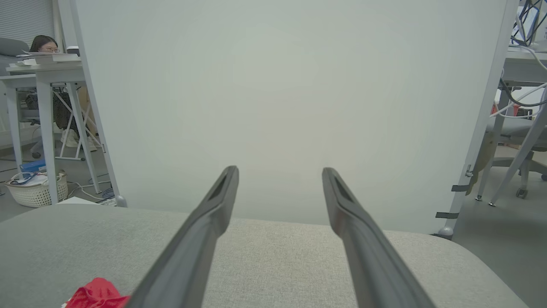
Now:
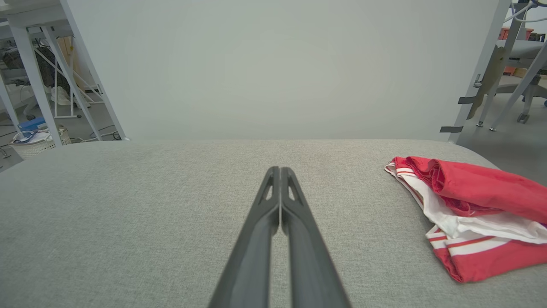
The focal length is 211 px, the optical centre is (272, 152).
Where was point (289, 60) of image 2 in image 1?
[285, 139]
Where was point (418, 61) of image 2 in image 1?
[408, 150]
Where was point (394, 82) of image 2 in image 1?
[386, 167]
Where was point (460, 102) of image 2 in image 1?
[453, 189]
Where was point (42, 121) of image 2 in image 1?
[44, 164]
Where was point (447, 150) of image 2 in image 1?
[441, 252]
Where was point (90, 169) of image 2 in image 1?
[68, 246]
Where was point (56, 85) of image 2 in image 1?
[68, 128]
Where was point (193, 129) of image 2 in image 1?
[187, 195]
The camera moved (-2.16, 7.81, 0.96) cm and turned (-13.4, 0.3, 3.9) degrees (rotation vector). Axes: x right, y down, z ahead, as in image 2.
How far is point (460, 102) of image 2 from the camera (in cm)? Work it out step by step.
In image 1: (453, 189)
Lens distortion: too large to triangulate
Depth by eye ~ 59.8 cm
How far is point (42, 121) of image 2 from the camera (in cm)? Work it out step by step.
In image 1: (44, 164)
Lens distortion: too large to triangulate
Depth by eye ~ 138.8 cm
